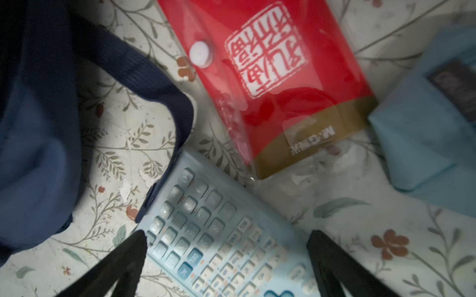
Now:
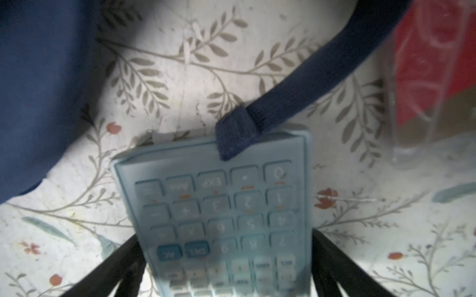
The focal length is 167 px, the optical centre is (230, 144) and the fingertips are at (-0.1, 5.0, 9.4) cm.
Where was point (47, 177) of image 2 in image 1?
[73, 222]
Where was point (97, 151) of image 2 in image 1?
[95, 203]
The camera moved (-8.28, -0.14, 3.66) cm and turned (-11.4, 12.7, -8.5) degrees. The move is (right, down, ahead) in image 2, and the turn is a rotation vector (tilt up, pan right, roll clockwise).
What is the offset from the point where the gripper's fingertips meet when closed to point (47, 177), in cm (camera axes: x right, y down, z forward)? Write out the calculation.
Match in image 1: (73, 222)
Lens distortion: small
With the camera's turn undone = (73, 222) rotated by (11.4, -12.7, 8.5) degrees = (-12, 169)
Disparity in x = -12 - 47 = -59 px
Pixels from centre = -12 - 230 = -242 px
Depth = (focal length · move right - pixels from centre · move ahead) / disparity = (167 · (-8.28) - (-242) · 3.66) / (-59) = (-1382.76 - (-885.72)) / (-59) = -497.04 / (-59) = 8.4 cm
Right of the camera = (x - centre x) · depth / focal length = (47 - 230) · 8.4 / 167 = -9.2 cm
Down from the camera = (y - centre y) · depth / focal length = (177 - 144) · 8.4 / 167 = 1.7 cm
Offset = (right, down, depth) - fingertips = (-9.2, 1.7, 8.4) - (-0.1, 5.0, 9.4) = (-9.1, -3.3, -1.0) cm
Between the fingers? no
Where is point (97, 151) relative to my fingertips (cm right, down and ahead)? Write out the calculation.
Match in image 1: (95, 203)
Lens distortion: small
With the camera's turn undone = (95, 203) rotated by (11.4, -12.7, 8.5) degrees = (21, 150)
Disparity in x = 21 - 97 = -76 px
Pixels from centre = 21 - 230 = -209 px
Depth = (focal length · move right - pixels from centre · move ahead) / disparity = (167 · (-8.28) - (-209) · 3.66) / (-76) = (-1382.76 - (-764.94)) / (-76) = -617.82 / (-76) = 8.1 cm
Right of the camera = (x - centre x) · depth / focal length = (97 - 230) · 8.1 / 167 = -6.5 cm
Down from the camera = (y - centre y) · depth / focal length = (151 - 144) · 8.1 / 167 = 0.3 cm
Offset = (right, down, depth) - fingertips = (-6.5, 0.3, 8.1) - (-0.1, 5.0, 9.4) = (-6.4, -4.7, -1.3) cm
Between the fingers? no
